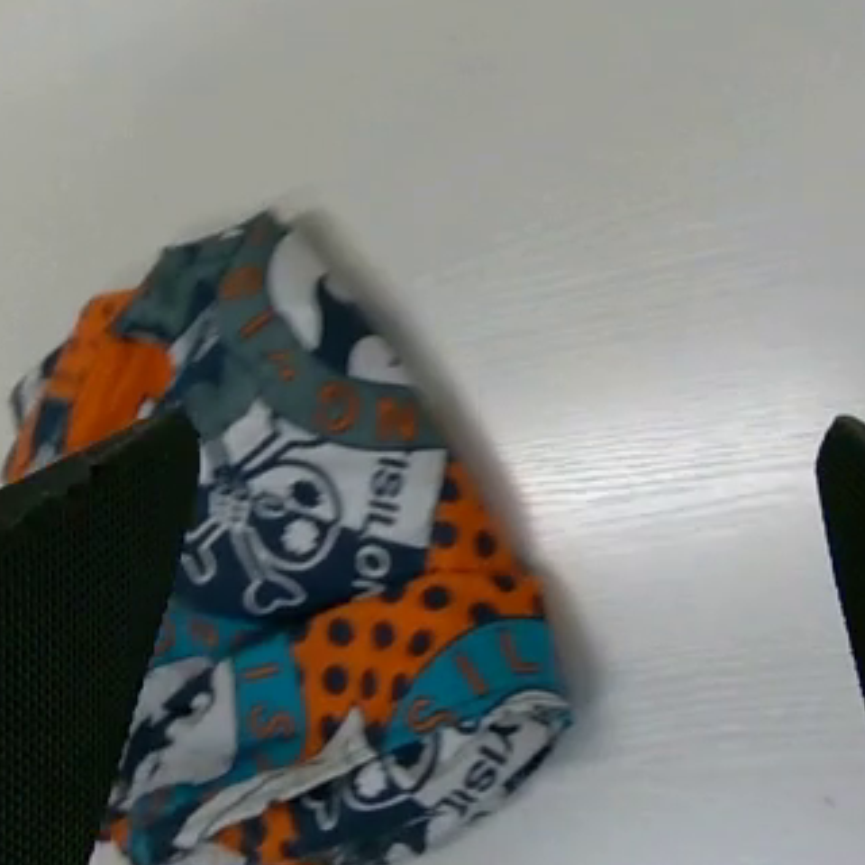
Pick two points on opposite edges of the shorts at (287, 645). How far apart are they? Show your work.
Real span ≈ 29.7 cm
Endpoints: (84, 311), (416, 856)
Span in pixels = √((416 - 84)² + (856 - 311)²) = 638 px
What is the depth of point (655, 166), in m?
0.44
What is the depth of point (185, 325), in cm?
49.3
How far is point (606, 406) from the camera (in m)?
0.45
